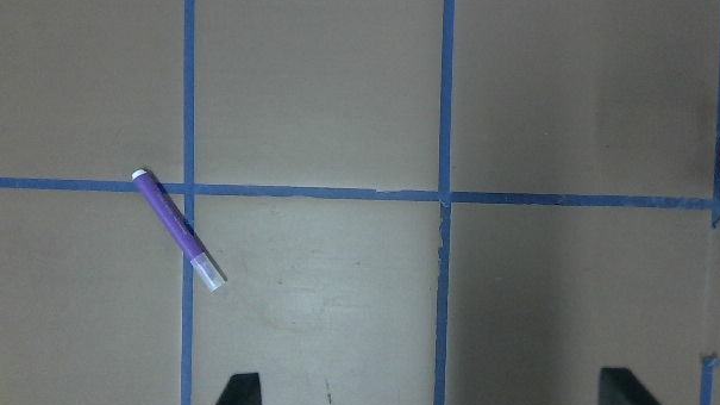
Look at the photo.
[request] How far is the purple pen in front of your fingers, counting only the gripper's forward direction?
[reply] 14.2 inches
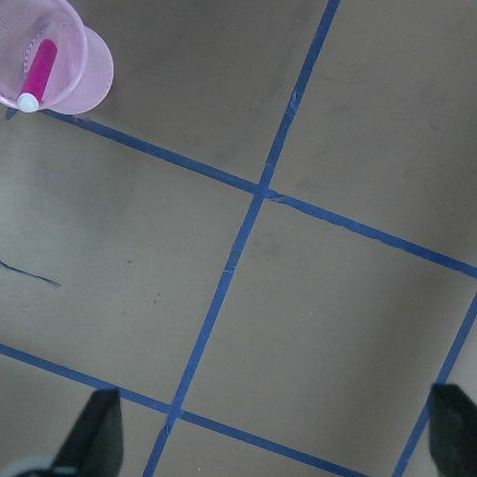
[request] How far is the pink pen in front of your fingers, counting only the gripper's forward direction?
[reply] 8.6 inches
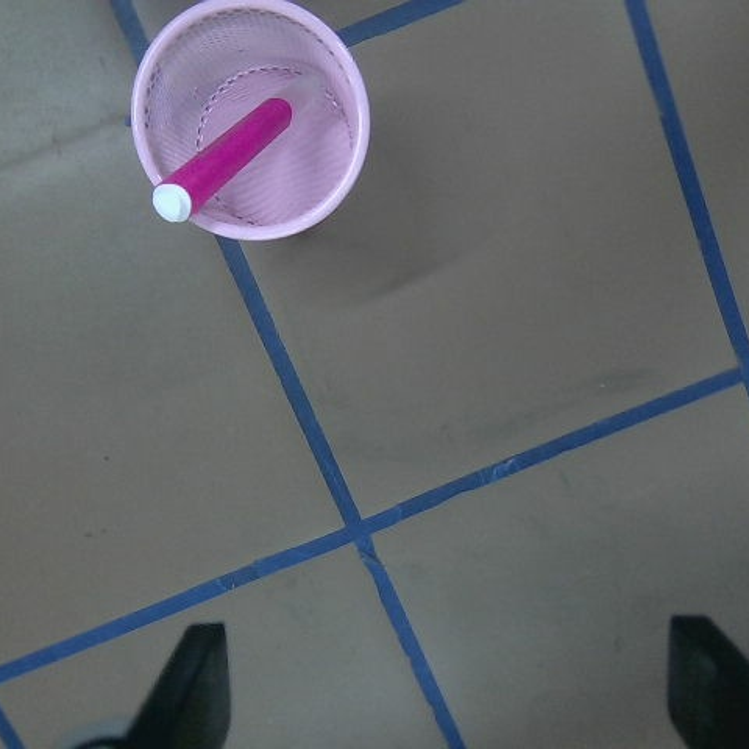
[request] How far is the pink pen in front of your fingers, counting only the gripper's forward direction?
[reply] 4.9 inches
